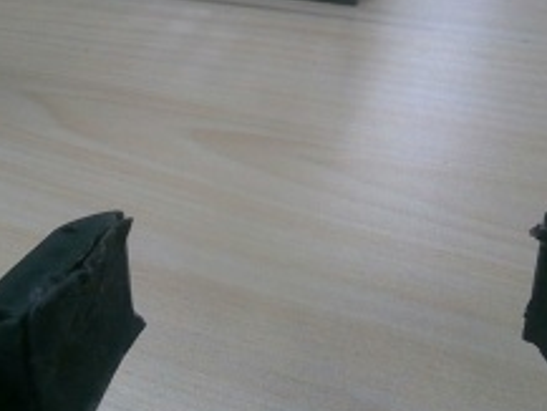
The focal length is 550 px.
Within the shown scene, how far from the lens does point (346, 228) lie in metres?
0.174

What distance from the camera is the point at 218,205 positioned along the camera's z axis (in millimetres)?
183

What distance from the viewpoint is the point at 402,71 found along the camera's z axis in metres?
0.243

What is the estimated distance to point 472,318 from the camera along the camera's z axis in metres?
0.147

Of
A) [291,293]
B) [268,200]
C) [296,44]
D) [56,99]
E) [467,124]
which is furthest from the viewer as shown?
[296,44]

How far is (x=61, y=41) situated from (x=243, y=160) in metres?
0.139

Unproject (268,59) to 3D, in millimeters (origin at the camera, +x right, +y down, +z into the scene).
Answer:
(-2, -68, 256)

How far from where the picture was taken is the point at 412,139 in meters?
0.206

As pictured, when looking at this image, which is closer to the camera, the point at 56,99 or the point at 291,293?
the point at 291,293

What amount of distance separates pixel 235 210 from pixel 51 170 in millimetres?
72

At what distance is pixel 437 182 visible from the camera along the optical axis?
187mm

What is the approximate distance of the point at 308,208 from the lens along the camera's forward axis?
7.11 inches

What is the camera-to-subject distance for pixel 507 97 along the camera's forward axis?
0.739ft

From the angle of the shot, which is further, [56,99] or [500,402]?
[56,99]

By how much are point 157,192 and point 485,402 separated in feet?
0.391

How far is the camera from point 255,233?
0.173m

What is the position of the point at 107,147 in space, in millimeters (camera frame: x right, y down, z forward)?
(-63, -22, 209)

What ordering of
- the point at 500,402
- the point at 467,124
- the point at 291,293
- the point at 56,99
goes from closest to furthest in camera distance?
the point at 500,402 → the point at 291,293 → the point at 467,124 → the point at 56,99

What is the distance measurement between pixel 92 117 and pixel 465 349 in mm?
166

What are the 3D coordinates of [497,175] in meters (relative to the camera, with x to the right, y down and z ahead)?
(0.078, -0.011, 0.189)

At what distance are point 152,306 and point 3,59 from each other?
0.178m

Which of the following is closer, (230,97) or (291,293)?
(291,293)

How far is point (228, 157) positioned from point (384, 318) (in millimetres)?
86
